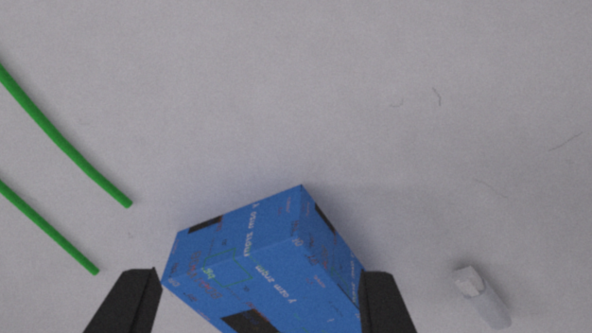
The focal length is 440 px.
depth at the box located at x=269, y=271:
20.3 cm
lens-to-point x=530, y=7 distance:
15.3 cm
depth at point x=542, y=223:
22.1 cm
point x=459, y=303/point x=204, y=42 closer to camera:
point x=204, y=42
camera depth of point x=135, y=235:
24.6 cm
